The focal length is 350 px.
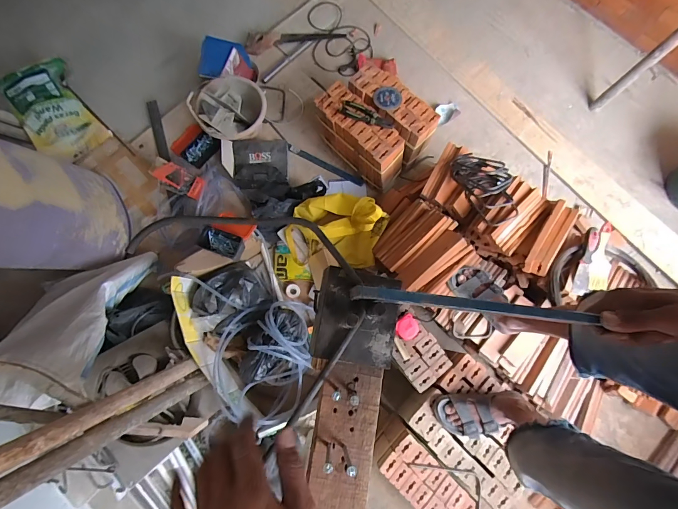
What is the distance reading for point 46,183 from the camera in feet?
3.43

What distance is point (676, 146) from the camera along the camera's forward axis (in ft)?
4.78

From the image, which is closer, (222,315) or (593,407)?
(222,315)

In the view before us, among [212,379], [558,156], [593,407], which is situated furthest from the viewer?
[558,156]

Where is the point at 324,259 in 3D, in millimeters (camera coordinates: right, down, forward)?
(-53, 17, 1271)

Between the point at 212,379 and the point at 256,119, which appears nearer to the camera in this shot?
the point at 212,379

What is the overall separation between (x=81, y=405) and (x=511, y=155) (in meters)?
1.61

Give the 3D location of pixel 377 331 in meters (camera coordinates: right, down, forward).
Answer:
(0.039, 0.079, 0.356)

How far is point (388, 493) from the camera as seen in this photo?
3.831 feet

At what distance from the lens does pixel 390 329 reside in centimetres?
35.9

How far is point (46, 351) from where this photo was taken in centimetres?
89.3

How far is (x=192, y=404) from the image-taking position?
3.626 feet

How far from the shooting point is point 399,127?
121.2 cm

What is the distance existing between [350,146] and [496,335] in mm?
804

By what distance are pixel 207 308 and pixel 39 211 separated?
0.54 metres

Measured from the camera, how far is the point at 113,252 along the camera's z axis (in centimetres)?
121.8

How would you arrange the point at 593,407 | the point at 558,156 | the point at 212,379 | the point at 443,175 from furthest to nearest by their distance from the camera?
the point at 558,156
the point at 593,407
the point at 443,175
the point at 212,379

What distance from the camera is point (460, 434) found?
98.2 cm

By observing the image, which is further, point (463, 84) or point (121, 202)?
point (463, 84)

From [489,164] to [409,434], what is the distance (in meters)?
0.86

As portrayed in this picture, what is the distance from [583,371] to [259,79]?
58.04 inches

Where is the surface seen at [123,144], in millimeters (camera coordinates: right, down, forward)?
(-868, -443, 1407)

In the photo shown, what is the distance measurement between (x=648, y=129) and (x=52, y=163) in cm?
229.3
